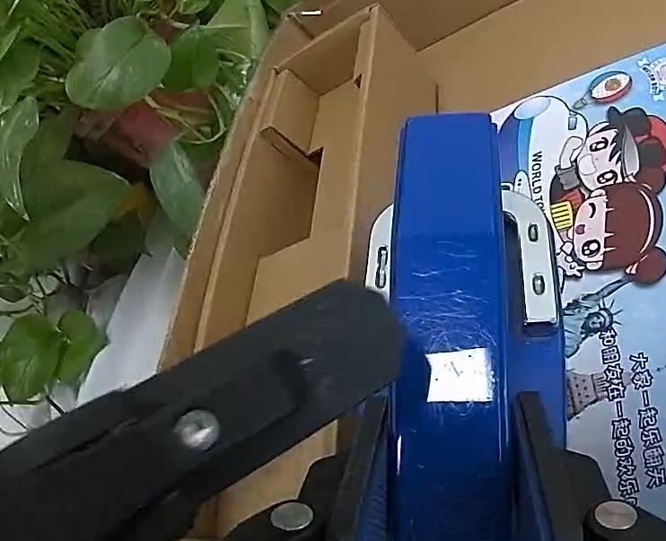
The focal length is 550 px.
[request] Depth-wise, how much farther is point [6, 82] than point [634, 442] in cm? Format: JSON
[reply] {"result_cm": 18.6}
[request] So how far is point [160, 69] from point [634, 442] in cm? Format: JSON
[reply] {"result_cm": 28.6}
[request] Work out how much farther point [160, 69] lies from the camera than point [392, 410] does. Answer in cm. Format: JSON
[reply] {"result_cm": 16.7}
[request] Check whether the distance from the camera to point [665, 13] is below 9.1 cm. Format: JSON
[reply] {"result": false}
